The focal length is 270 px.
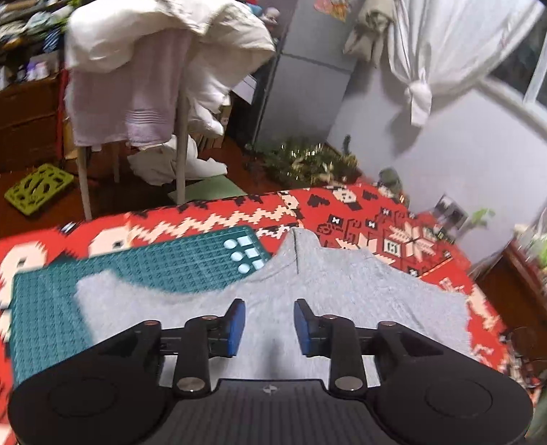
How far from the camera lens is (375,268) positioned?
323mm

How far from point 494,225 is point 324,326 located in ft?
4.184

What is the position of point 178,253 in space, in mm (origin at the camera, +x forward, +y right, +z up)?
(282, -105, -33)

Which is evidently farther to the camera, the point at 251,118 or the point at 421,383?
the point at 251,118

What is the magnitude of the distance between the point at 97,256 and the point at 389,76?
5.272ft

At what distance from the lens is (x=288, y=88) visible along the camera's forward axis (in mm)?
1346

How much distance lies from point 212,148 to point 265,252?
52.53 inches

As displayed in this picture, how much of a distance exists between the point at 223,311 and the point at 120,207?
976mm

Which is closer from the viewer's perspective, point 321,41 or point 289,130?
point 321,41

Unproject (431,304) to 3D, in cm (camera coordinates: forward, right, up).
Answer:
(31.2, 22.1, -10.9)

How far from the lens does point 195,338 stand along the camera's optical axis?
0.082 meters

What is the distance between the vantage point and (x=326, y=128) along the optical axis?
1683 mm

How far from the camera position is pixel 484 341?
28.5cm

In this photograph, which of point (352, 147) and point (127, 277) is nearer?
point (127, 277)

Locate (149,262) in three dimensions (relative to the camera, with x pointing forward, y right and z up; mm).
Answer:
(261, -133, -41)

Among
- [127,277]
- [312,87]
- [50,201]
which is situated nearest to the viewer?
[127,277]

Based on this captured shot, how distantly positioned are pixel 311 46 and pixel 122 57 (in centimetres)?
108.5

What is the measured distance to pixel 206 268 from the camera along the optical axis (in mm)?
277

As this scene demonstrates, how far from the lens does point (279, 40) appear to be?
1154 mm

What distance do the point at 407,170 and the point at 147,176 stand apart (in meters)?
1.341

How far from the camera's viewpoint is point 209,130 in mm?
744

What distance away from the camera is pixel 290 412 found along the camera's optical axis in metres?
0.048

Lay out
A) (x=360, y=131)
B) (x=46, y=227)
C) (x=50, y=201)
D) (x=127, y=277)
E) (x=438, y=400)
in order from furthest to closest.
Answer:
(x=360, y=131), (x=50, y=201), (x=46, y=227), (x=127, y=277), (x=438, y=400)
